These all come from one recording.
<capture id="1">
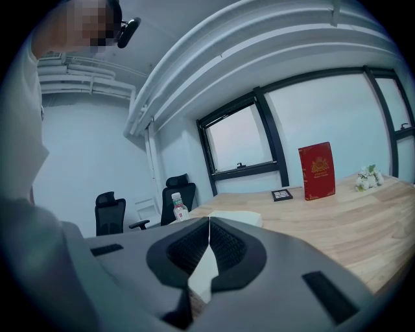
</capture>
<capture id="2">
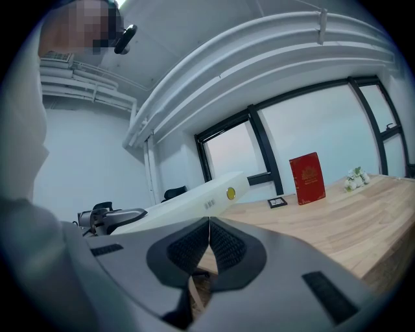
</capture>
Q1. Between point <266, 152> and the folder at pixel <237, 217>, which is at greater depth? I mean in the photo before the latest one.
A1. Point <266, 152> is further.

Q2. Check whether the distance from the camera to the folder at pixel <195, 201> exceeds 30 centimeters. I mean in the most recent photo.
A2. no

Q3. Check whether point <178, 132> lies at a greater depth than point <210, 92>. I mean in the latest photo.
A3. yes

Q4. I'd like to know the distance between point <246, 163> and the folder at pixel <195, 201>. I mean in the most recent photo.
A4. approx 113 centimeters

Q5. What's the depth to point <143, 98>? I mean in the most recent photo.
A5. About 176 centimeters.

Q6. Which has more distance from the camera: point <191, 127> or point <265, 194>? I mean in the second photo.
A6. That's point <191, 127>.

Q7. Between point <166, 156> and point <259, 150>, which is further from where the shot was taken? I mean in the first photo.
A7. Point <166, 156> is farther.

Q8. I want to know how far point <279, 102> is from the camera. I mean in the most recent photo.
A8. I'd estimate 92 centimeters.

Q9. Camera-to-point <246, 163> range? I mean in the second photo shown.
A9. I'd say 119 centimeters.

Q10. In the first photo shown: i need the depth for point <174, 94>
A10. 106 centimeters or so.

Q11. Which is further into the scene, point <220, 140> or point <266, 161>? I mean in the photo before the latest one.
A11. Point <220, 140> sits farther back.

